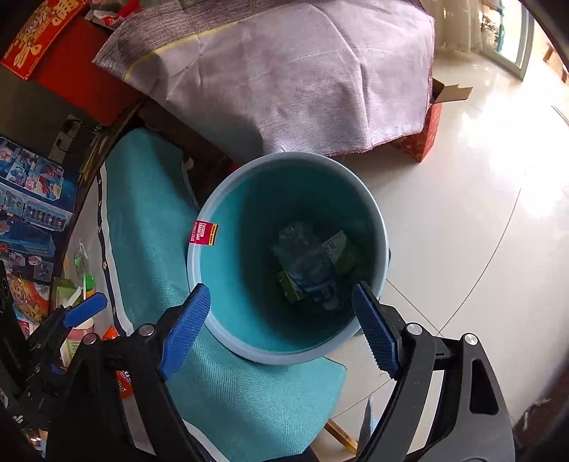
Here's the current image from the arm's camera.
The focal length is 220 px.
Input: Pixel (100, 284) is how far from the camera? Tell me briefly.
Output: The depth is 28 cm.
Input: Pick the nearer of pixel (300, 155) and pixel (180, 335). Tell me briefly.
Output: Pixel (180, 335) is nearer the lens.
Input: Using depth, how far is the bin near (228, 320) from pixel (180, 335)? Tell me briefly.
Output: 18 cm or so.
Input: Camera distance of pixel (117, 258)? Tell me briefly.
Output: Close to 26 cm.
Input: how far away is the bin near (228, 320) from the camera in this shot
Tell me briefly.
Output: The depth is 24 cm.
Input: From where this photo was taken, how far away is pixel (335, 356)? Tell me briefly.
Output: Depth: 53 cm.
